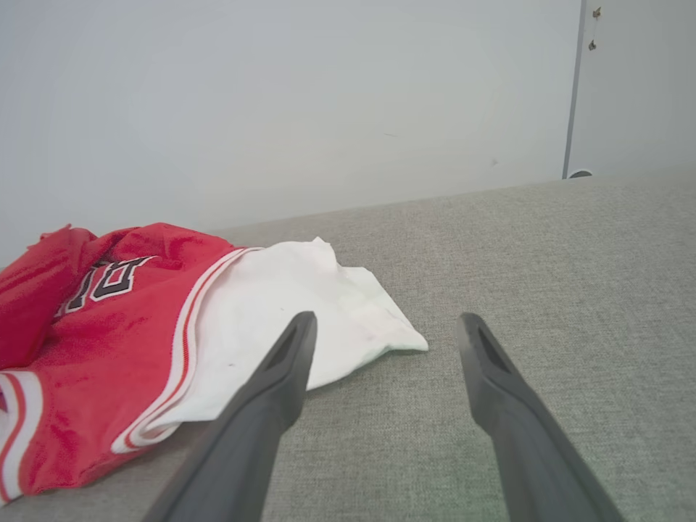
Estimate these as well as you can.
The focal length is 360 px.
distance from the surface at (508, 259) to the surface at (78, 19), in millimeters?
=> 539 millimeters
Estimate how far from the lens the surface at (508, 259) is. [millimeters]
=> 220 millimeters
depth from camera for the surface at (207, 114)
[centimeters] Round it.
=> 47 centimeters
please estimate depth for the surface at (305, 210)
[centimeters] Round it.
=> 53 centimeters
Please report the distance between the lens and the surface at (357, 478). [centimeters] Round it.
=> 14 centimeters
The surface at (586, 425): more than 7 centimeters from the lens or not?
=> yes
